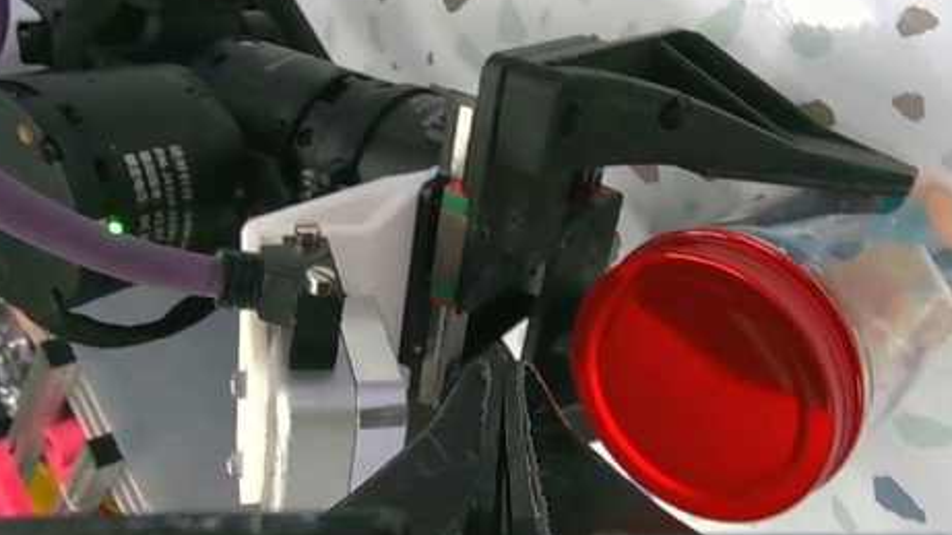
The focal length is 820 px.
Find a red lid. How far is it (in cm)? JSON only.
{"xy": [717, 362], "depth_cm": 17.1}
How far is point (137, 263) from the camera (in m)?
0.131
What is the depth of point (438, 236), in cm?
18.6
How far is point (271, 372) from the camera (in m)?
0.146
